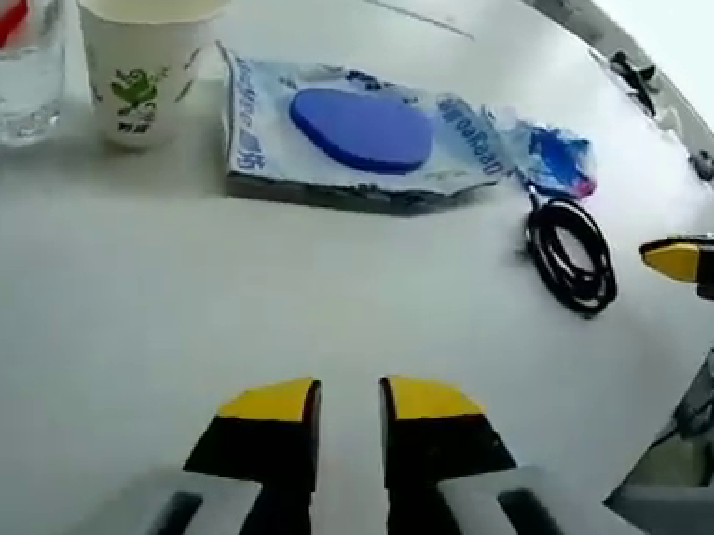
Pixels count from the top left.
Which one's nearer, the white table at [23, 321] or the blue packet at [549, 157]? white table
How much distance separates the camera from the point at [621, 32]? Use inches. 71
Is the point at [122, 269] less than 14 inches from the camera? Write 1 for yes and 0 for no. 1
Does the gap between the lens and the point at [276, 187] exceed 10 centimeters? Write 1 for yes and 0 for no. 1
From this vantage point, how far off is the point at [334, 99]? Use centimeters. 25
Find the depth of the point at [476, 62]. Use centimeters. 44
